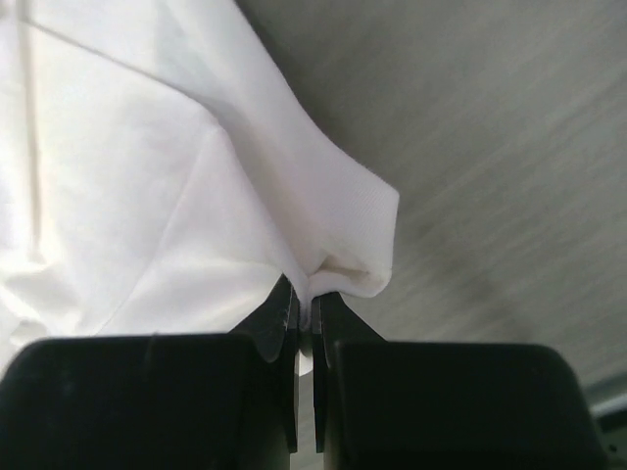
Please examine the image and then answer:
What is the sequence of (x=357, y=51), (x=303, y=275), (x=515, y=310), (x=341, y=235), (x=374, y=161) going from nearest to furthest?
1. (x=303, y=275)
2. (x=341, y=235)
3. (x=357, y=51)
4. (x=374, y=161)
5. (x=515, y=310)

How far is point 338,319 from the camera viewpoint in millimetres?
94

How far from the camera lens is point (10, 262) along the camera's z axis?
19.6 cm

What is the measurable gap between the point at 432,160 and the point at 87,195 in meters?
0.174

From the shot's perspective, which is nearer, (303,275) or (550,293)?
(303,275)

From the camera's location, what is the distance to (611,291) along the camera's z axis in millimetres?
205

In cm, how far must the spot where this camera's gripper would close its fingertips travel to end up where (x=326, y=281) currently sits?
2.3

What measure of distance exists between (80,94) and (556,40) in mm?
220

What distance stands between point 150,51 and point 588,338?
278mm

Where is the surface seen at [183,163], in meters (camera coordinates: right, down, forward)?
(-0.061, -0.033, 0.177)

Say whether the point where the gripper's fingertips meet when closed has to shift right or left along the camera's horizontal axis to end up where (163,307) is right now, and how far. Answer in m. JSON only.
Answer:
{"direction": "left", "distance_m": 0.073}

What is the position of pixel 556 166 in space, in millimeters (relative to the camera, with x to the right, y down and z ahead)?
(117, -33, 184)

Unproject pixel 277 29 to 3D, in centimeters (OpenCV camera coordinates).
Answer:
(-1.8, -9.8, 18.2)

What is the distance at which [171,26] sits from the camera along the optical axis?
16.9 centimetres

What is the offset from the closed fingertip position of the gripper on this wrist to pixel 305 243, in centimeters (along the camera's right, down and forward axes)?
(-0.1, -1.4, 1.0)

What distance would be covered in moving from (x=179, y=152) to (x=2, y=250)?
108 millimetres

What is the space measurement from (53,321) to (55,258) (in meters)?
0.038

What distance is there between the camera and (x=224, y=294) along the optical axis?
18.3cm

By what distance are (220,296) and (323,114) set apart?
0.104 metres

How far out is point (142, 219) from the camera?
18.7 centimetres

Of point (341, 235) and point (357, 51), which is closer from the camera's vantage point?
point (341, 235)

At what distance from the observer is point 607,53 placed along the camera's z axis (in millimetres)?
161

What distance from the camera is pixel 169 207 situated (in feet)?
0.600

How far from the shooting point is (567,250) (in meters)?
0.200

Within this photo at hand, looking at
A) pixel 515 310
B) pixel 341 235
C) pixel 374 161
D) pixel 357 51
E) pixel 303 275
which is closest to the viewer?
pixel 303 275

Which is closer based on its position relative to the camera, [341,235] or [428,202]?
[341,235]

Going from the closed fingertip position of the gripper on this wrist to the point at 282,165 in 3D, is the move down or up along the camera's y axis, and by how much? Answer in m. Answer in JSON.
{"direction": "up", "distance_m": 0.046}
